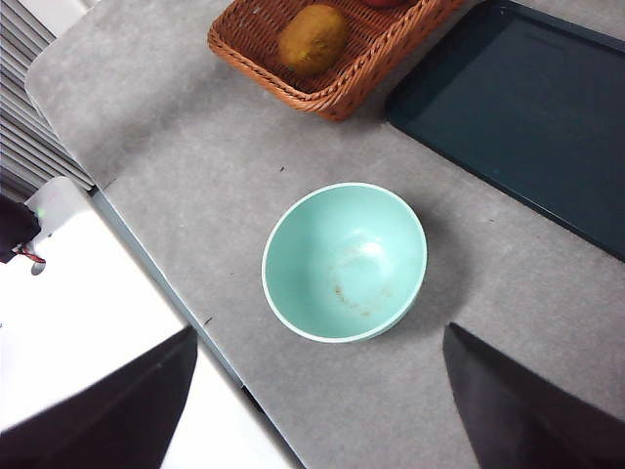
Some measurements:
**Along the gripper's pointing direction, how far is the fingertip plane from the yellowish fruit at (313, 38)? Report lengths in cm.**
around 35.1 cm

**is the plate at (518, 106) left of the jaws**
no

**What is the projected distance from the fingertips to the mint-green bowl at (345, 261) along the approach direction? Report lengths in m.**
around 0.225 m

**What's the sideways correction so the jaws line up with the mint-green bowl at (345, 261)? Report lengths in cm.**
2.0 cm to the right

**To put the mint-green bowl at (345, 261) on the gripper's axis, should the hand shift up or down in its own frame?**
down

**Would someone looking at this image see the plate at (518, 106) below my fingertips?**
no

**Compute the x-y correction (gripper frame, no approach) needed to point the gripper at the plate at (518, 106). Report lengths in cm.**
16.5 cm to the right, 3.7 cm up

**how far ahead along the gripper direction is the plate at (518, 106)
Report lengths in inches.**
around 10.9 in

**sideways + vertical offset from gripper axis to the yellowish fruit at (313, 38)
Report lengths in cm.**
0.6 cm to the left, 9.3 cm up

